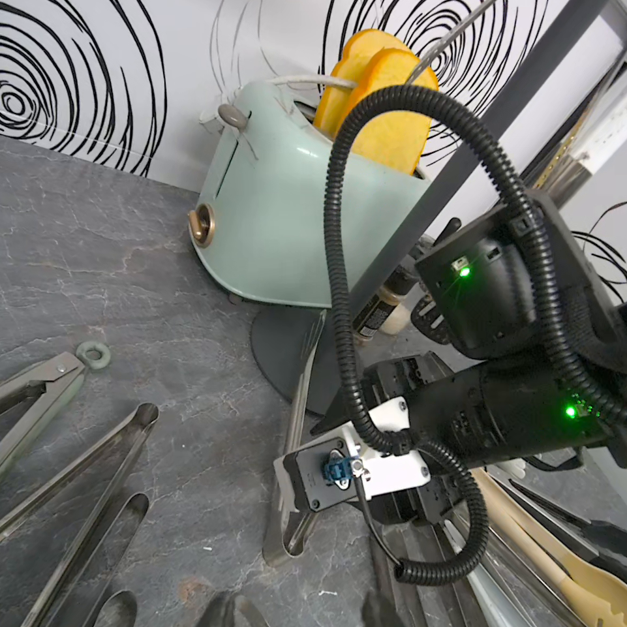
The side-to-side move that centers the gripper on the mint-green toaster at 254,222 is 3.6 cm left.
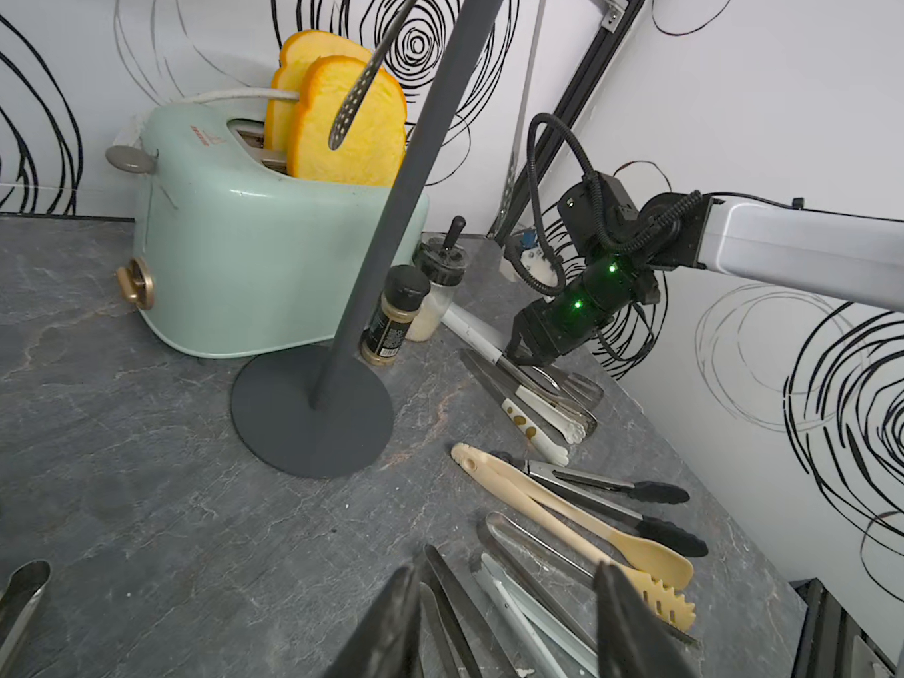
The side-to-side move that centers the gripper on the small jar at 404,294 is 9.5 cm left.
